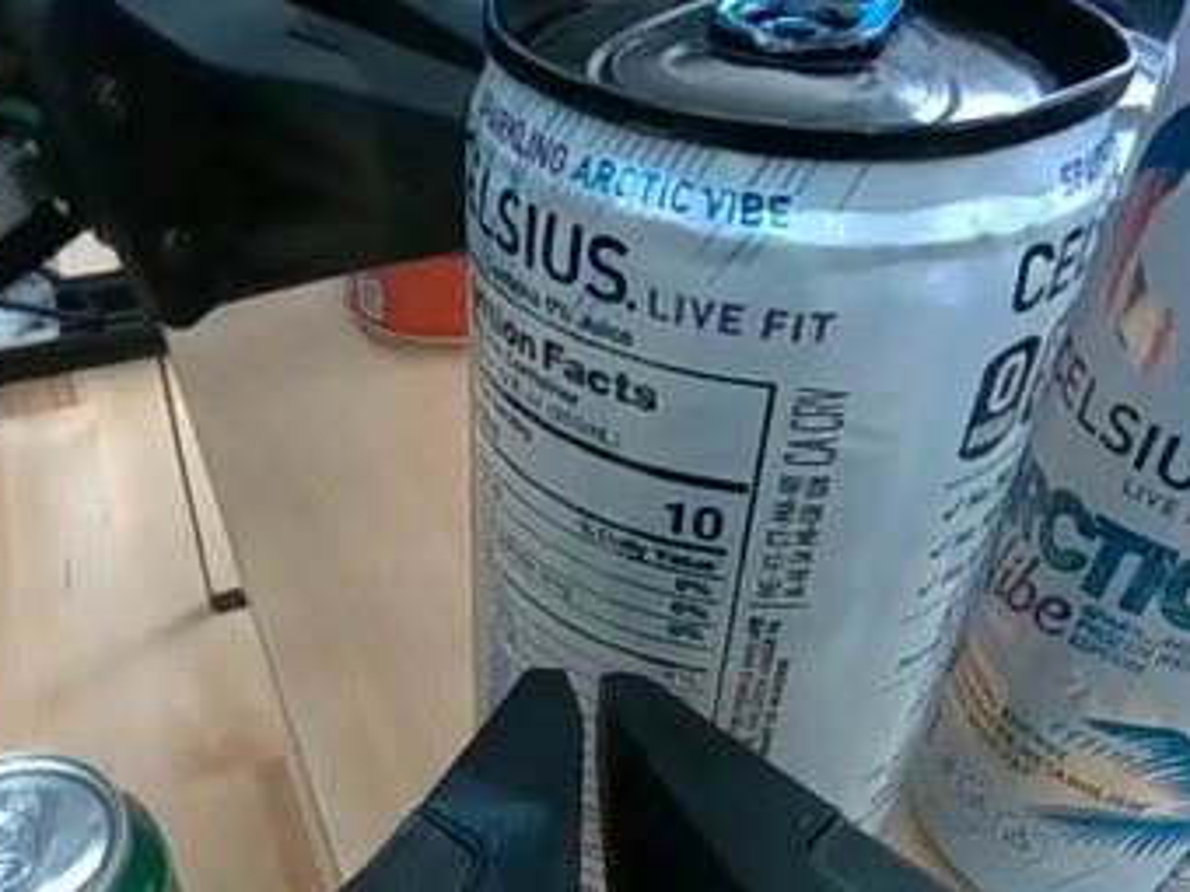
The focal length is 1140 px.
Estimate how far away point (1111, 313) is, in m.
0.148
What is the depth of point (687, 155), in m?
0.083
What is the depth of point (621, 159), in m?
0.085
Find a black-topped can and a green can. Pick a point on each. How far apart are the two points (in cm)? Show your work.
Black-topped can: at (792, 127), depth: about 8.0 cm
Green can: at (29, 862), depth: about 24.1 cm
Offset in the image plane: about 15.6 cm
Depth offset = 24.1 - 8.0 = 16.1 cm
Straight-line distance = sqrt(offset in the image plane^2 + depth offset^2) = sqrt(15.6^2 + 16.1^2) = 22.4 cm
